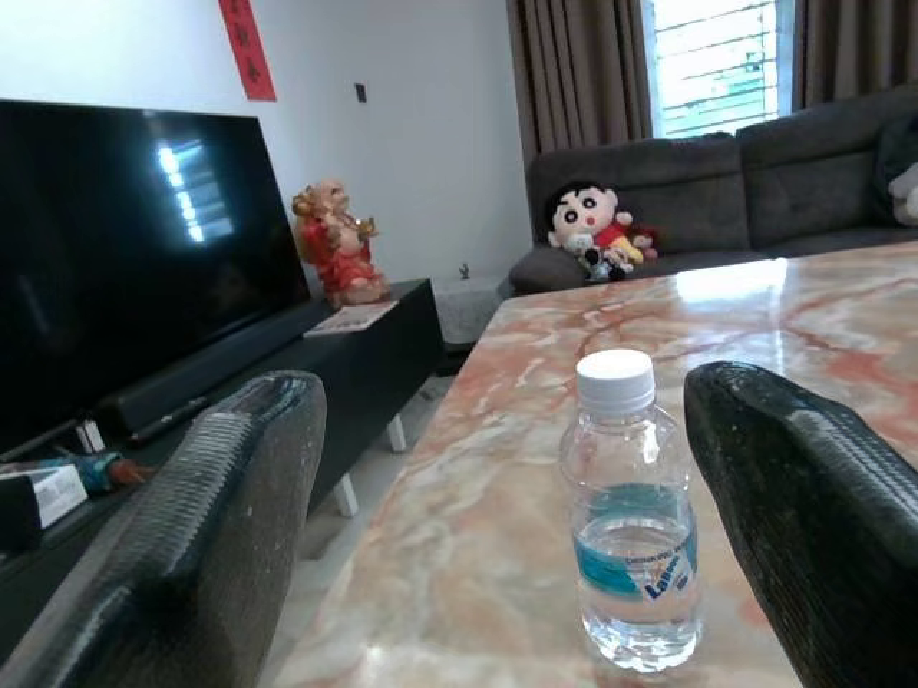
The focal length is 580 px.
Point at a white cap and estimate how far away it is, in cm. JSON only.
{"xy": [617, 386], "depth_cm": 20.8}
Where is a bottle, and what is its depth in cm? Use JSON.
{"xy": [623, 447], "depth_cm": 21.3}
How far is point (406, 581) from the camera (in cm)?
32.8
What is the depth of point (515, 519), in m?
0.36
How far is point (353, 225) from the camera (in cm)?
186.3
